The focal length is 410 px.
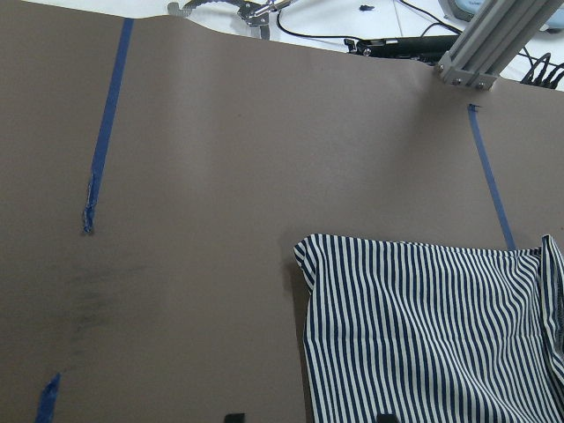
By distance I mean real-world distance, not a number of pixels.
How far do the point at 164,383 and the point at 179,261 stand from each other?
0.302 ft

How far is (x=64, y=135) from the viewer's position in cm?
36.0

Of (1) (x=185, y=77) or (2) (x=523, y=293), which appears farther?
(1) (x=185, y=77)

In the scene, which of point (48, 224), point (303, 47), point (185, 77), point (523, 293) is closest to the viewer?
point (48, 224)

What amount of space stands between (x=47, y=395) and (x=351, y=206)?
0.934 feet

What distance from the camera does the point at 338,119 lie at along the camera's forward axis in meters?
0.442

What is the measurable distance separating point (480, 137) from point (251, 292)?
332 mm

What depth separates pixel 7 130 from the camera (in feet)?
1.149

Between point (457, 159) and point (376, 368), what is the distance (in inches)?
9.97

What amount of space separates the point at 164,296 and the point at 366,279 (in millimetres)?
167

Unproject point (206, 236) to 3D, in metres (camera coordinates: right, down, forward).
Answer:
(-0.064, 0.019, 0.347)

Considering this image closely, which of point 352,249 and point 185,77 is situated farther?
point 185,77

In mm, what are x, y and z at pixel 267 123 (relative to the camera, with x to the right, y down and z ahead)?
(-15, -92, 418)

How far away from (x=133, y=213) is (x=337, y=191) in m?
0.188

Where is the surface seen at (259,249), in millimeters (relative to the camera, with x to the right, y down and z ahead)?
(-20, 31, 353)

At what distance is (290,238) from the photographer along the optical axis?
36.5 cm

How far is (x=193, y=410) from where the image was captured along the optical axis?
0.937 feet

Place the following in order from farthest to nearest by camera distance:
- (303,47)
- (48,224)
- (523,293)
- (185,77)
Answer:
(303,47) > (185,77) > (523,293) > (48,224)

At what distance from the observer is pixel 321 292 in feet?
1.110

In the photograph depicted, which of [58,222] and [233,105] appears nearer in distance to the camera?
[58,222]

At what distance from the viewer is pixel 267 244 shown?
1.171 feet

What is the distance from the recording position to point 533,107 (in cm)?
52.5

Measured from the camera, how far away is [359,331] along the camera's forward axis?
13.08 inches
